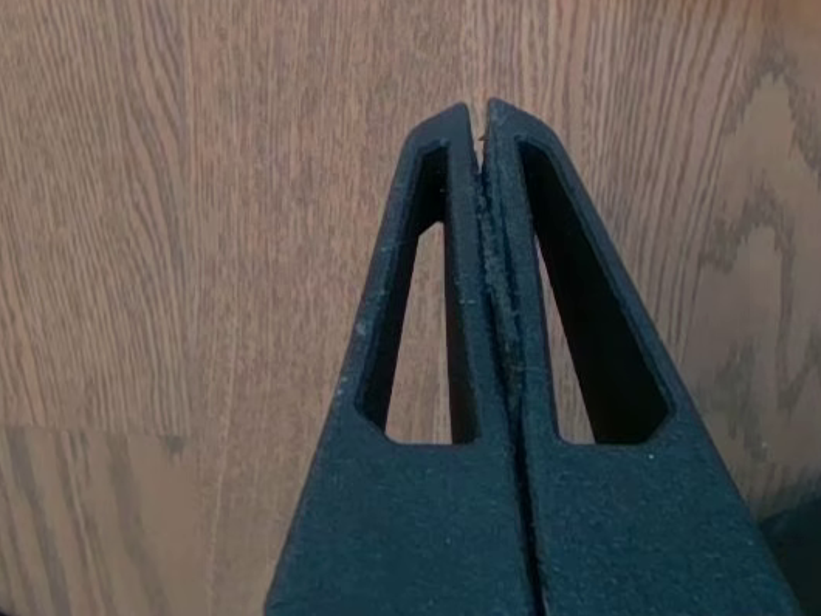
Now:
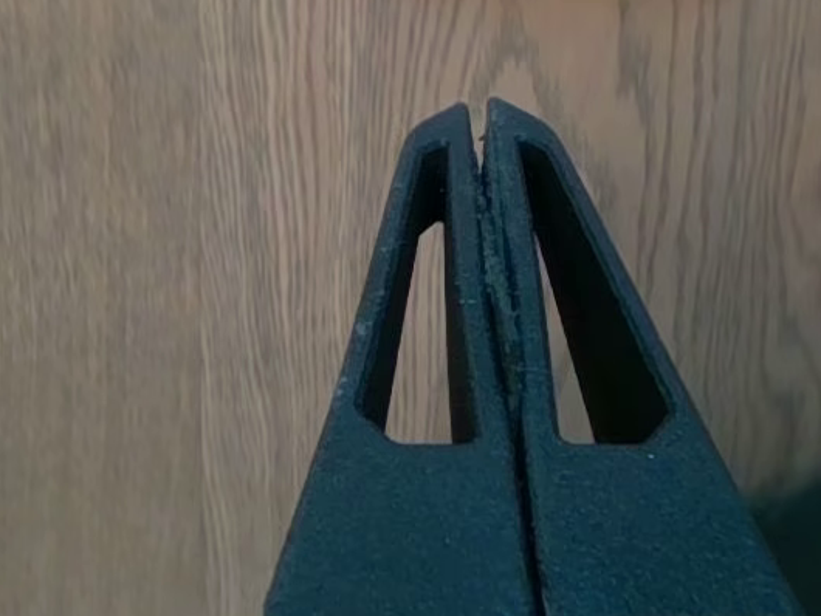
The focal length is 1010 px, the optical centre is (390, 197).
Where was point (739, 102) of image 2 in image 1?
out of view
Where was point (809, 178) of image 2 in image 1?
out of view
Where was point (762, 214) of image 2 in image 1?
out of view
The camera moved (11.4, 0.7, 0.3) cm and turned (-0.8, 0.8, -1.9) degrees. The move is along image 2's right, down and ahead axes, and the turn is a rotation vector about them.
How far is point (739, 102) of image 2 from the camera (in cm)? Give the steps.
In image 1: out of view, so can't triangulate
Estimated depth: about 46.4 cm
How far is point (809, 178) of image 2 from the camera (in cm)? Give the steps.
In image 1: out of view, so can't triangulate
Estimated depth: about 47.9 cm
